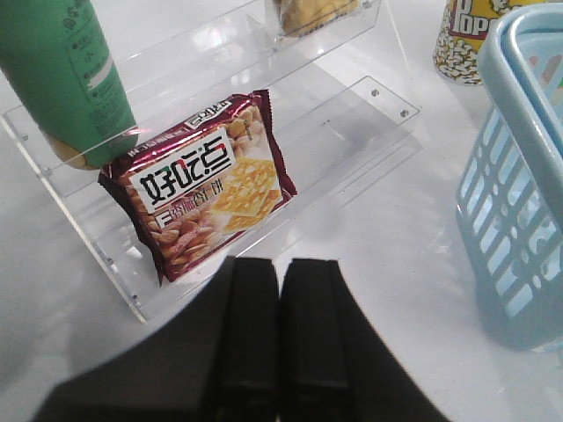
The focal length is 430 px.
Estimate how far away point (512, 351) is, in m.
0.353
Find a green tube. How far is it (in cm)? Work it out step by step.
Position in the image: (57, 65)
Opposite edges: (18, 95), (112, 60)
Apparent size = √((112 - 18)² + (95 - 60)²) = 100 px
Physical size ≈ 6.2 cm
Depth = focal length × physical size / apparent size = 430 × 6.2 / 100 = 26.7 cm
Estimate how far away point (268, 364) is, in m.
0.075
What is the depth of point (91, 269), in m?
0.398
